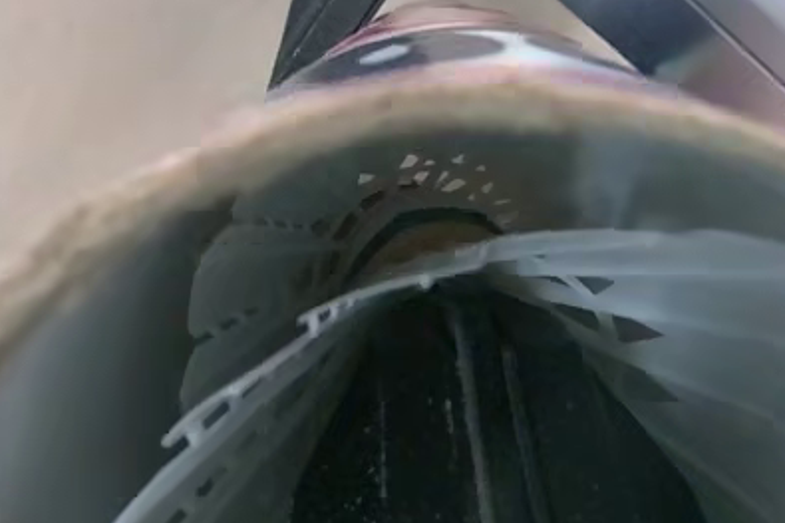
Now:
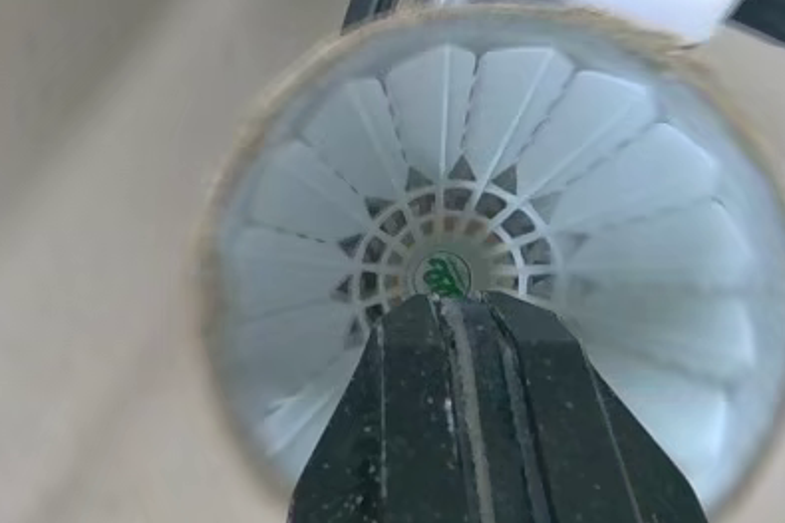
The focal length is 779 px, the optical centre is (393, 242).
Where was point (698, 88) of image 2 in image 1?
moved
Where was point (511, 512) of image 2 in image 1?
on the gripper
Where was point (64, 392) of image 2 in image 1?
out of view
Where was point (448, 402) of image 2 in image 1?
on the gripper
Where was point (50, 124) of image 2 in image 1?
out of view
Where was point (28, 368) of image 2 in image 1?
out of view
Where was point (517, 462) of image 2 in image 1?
on the gripper
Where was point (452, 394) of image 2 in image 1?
on the gripper
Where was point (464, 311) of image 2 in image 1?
on the gripper
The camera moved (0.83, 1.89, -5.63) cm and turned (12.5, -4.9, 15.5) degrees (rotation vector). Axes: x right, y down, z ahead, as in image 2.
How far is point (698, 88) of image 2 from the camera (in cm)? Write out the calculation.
Same point in image 1: it moved, so can't triangulate
Depth by eye ≈ 10.3 cm
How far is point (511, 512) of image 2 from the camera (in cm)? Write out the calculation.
Same point in image 1: it moves with the camera, so can't triangulate
Depth by eye ≈ 5.9 cm
